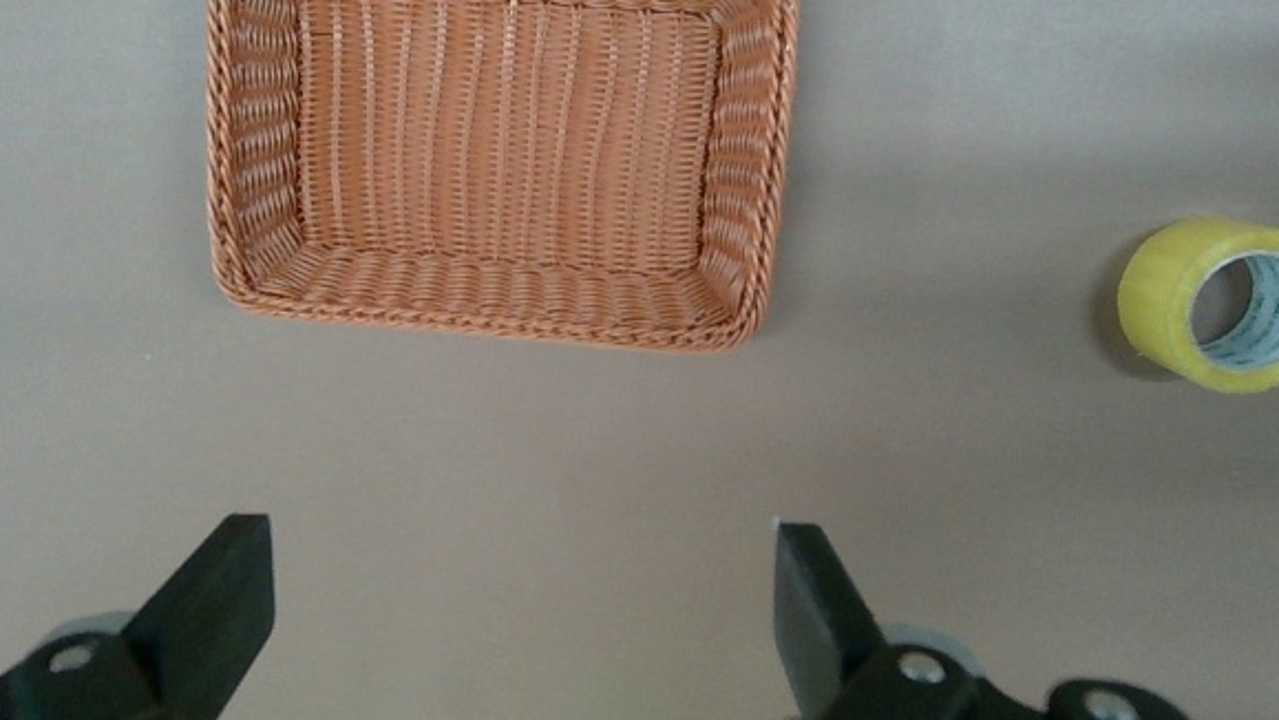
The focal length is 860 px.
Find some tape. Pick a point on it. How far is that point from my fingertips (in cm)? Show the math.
Where the fingertips would meet: pixel (525, 569), depth ≈ 16.4 cm
Tape: pixel (1169, 270), depth ≈ 55.0 cm
Ahead = object depth - fingertip depth = 55.0 - 16.4 = 38.6 cm
Right of the fingertips ≈ 39.3 cm
Down from the fingertips ≈ -4.6 cm
Distance = √(ahead² + right² + down²) = √(38.6² + 39.3² + (-4.6)²) = 55.3 cm
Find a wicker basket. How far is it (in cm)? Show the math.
Pixel: (487, 126)
Edge pixels: (210, 103), (784, 152)
Apparent size = √((784 - 210)² + (152 - 103)²) = 576 px
Physical size ≈ 34.1 cm
Depth = focal length × physical size / apparent size = 860 × 34.1 / 576 = 50.9 cm
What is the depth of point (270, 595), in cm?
15.0
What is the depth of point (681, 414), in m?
0.598
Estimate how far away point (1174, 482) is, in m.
0.608
